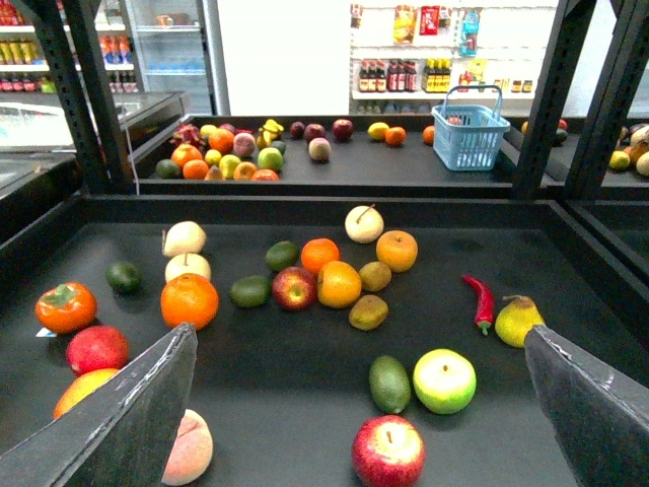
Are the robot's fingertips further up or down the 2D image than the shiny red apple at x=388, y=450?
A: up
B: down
A
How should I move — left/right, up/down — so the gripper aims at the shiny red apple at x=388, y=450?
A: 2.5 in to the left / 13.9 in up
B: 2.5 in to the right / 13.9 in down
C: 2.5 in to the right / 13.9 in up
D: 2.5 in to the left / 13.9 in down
B
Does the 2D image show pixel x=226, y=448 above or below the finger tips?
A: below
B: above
A
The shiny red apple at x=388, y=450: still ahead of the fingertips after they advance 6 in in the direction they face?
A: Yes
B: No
A
